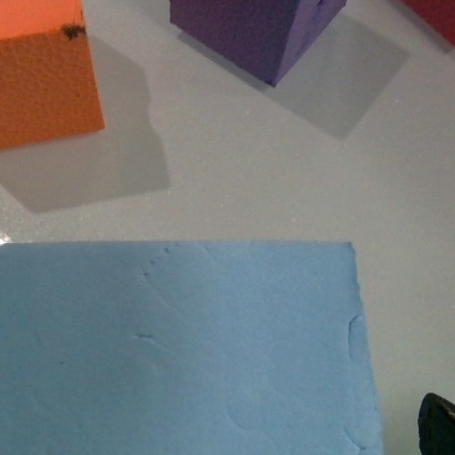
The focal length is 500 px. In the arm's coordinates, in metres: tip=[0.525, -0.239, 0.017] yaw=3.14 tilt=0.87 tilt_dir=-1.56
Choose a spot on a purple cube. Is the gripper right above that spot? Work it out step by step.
Purple cube: pixel (261, 29)
Spot straight below the gripper: (200, 399)
Offset right in the image ≈ 0.032 m
Offset up in the image ≈ 0.156 m
Image right, in the arm's axes = (cos(yaw), sin(yaw)) = (cos(3.14), sin(3.14)) = (-1.000, 0.002)
Image up, in the arm's axes = (-sin(yaw), cos(yaw)) = (-0.002, -1.000)
Move = offset right * image right + offset up * image up = 0.032 * (-1.000, 0.002) + 0.156 * (-0.002, -1.000) = (-0.032, -0.156) m
Target = tip + move = (0.525, -0.239) + (-0.032, -0.156) = (0.493, -0.395) m
Distance to move = sqrt((-0.032)^2 + (-0.156)^2) = 0.159 m
Lined up (within 0.02 m)? 0.159 >= 0.02, so no
